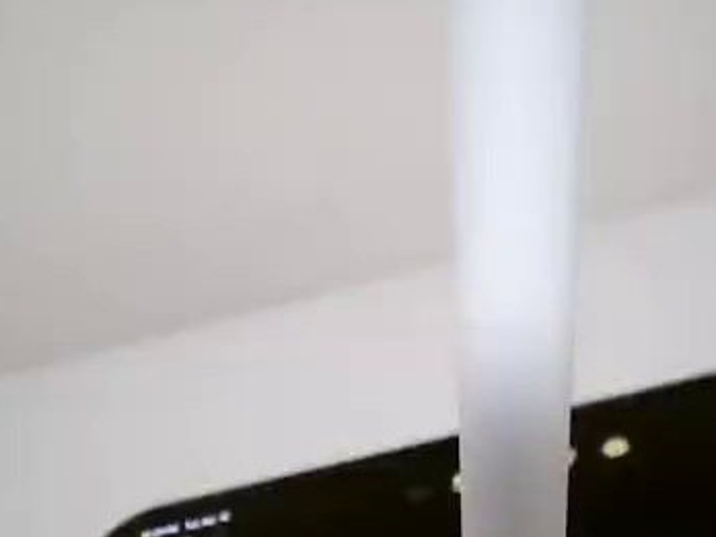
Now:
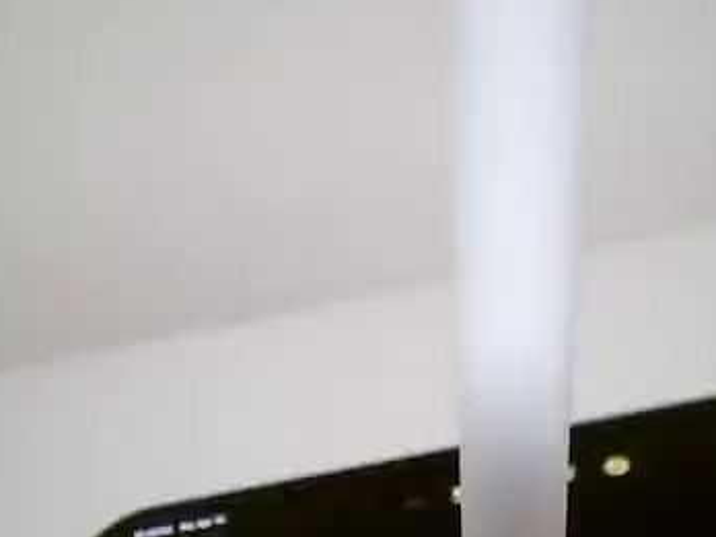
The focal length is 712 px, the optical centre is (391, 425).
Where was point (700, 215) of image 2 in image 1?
[694, 188]
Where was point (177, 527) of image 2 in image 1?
[183, 526]
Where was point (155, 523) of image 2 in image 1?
[161, 523]
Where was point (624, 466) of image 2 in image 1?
[623, 447]
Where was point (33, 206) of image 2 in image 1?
[22, 210]
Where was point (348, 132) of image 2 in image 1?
[335, 120]
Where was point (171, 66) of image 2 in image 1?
[153, 62]
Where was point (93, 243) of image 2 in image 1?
[84, 244]
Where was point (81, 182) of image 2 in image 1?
[68, 183]
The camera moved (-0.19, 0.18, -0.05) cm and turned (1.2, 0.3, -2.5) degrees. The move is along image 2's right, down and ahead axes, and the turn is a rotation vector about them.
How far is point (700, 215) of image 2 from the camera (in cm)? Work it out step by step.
Same point in image 1: (694, 188)
Lens distortion: small
With the camera's turn undone = (694, 188) rotated by (-1.2, -0.3, 2.5) degrees = (697, 218)
Parallax in x = 697 - 700 = -3 px, too small to triangulate
Depth: about 29.9 cm
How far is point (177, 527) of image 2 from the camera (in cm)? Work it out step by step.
Same point in image 1: (183, 526)
Lens distortion: small
With the camera's turn undone = (183, 526) rotated by (-1.2, -0.3, 2.5) degrees = (174, 532)
Parallax in y = 532 - 527 = 5 px, too small to triangulate
Depth: about 21.8 cm
